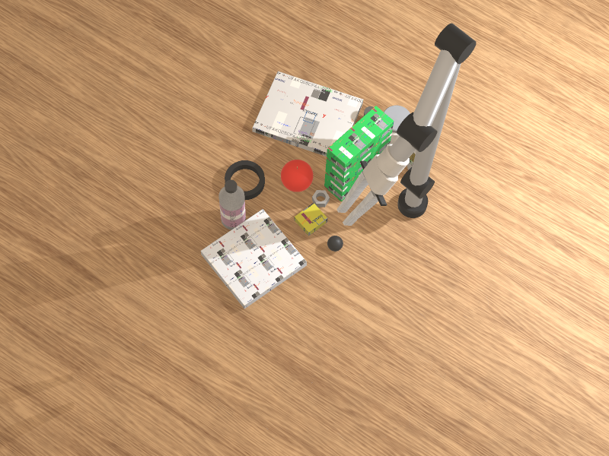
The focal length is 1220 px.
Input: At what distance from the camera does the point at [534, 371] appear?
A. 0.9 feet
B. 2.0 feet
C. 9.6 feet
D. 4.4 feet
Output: C
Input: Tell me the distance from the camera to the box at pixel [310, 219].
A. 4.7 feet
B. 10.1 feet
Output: B
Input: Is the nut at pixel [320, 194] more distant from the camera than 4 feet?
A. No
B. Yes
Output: B
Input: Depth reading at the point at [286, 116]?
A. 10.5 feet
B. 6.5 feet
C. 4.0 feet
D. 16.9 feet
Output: A
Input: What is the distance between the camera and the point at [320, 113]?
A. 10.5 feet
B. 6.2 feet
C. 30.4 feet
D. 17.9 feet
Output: A
